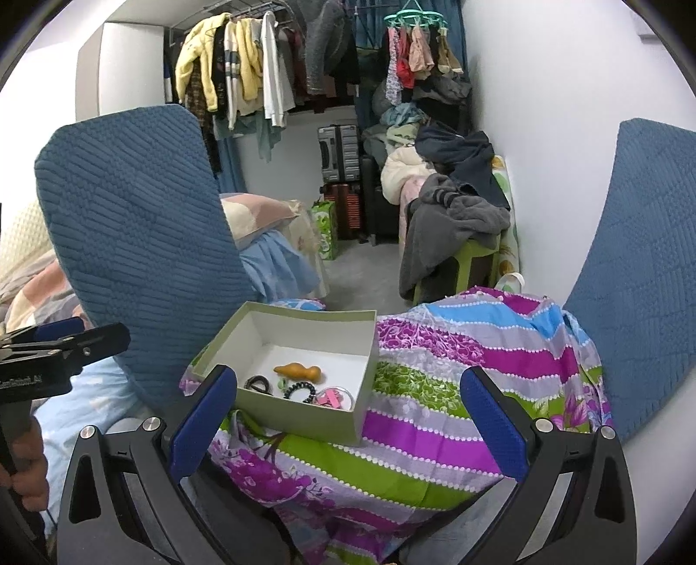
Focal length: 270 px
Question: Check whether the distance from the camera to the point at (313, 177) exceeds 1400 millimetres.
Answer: yes

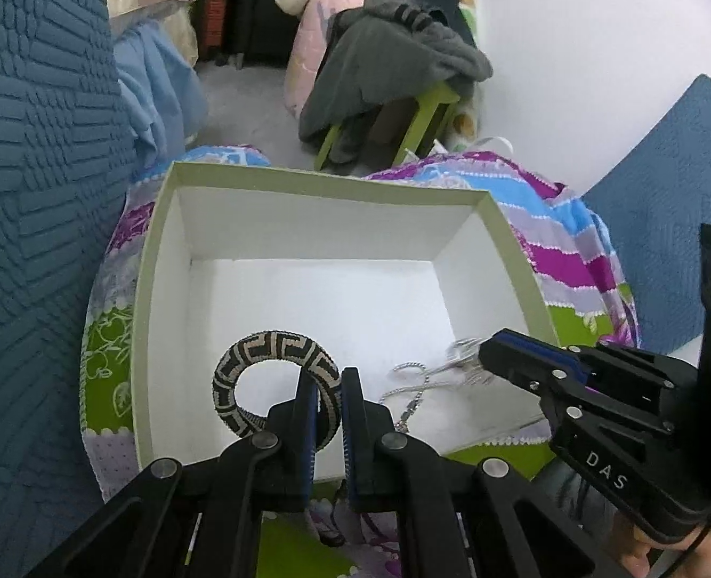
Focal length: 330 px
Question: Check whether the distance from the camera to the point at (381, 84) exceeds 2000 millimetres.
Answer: no

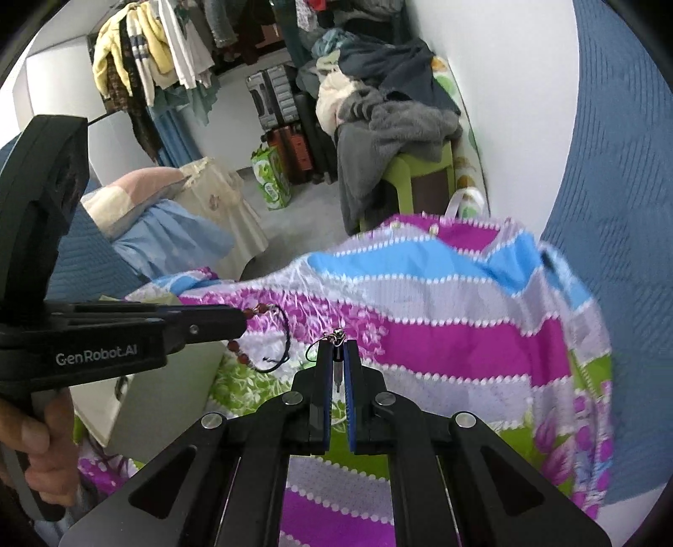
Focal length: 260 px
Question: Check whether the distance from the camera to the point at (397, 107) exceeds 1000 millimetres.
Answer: no

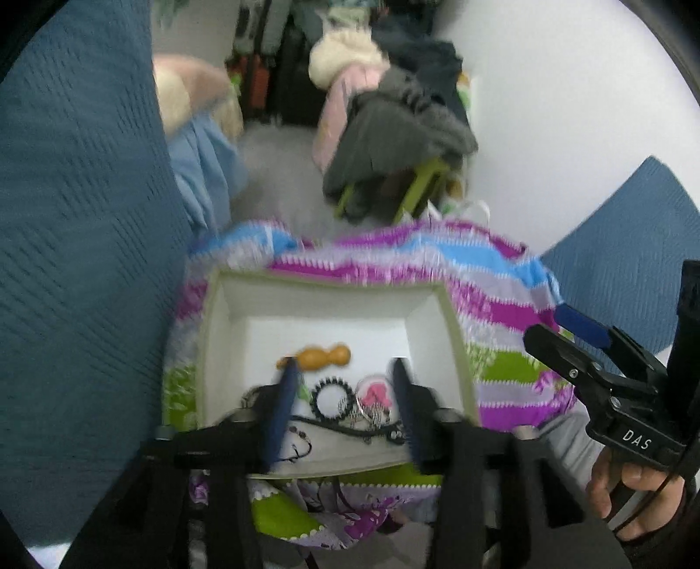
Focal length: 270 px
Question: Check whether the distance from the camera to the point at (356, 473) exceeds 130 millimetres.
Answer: yes

